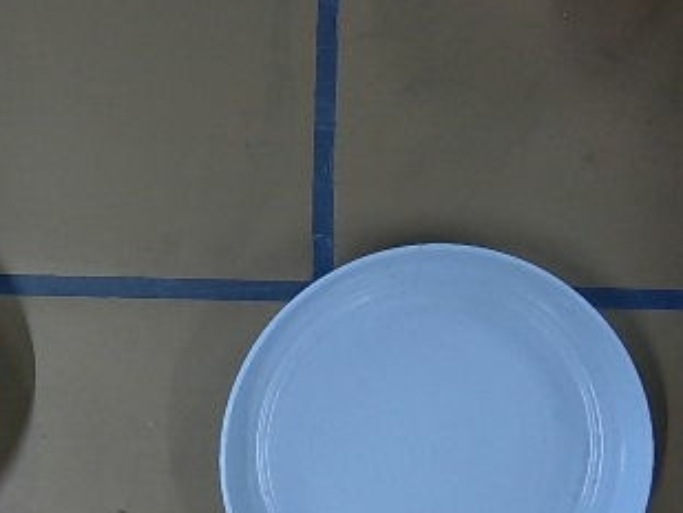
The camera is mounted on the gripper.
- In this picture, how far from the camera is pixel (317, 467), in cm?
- About 49.1 cm.
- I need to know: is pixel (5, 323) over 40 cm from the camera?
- Yep.
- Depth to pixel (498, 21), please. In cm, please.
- About 49.5 cm.
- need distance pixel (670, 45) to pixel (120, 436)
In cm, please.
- About 32.1 cm.
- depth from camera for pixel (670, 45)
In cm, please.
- About 50.1 cm.
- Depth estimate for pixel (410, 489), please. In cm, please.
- About 49.5 cm.
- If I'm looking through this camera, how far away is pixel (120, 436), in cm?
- About 48.9 cm.
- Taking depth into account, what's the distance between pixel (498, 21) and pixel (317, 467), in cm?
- About 22.8 cm.
